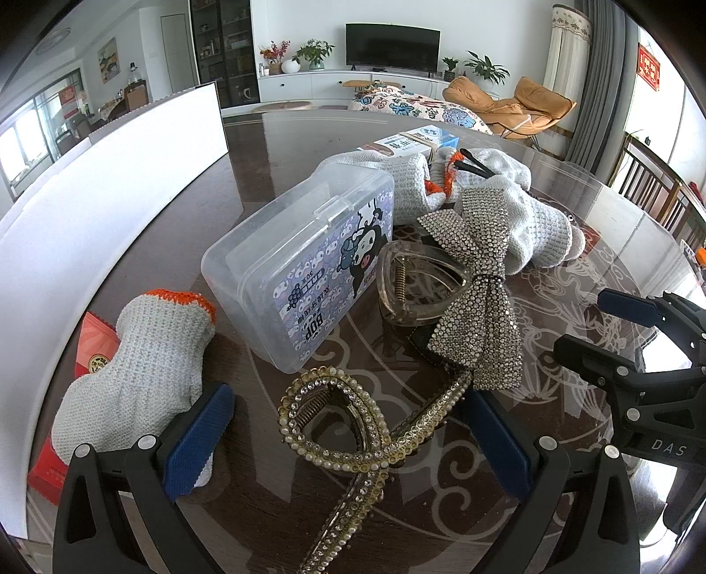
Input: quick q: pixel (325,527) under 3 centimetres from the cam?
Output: no
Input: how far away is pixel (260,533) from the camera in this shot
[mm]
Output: 78 millimetres
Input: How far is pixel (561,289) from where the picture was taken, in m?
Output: 0.151 metres
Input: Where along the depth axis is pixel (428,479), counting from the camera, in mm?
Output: 92 millimetres
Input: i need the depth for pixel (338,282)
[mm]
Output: 113 millimetres
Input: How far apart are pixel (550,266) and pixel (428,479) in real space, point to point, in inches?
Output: 6.2 inches
